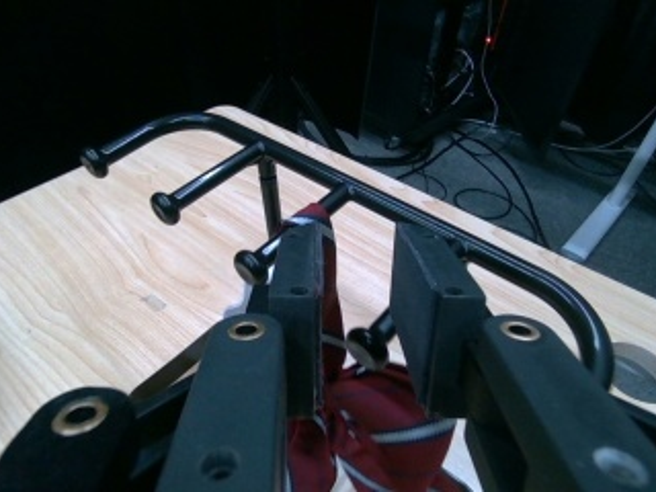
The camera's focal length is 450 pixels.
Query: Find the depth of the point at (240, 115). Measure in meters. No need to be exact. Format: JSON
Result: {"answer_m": 0.59}
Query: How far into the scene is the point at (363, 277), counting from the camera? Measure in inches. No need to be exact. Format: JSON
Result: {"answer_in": 15}
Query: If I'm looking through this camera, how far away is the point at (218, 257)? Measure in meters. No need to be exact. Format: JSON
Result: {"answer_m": 0.40}
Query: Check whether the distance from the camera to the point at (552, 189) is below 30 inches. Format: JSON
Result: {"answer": false}
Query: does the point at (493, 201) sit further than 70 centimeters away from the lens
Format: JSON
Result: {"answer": true}
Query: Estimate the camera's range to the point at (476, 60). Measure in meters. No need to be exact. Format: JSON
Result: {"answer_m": 1.75}
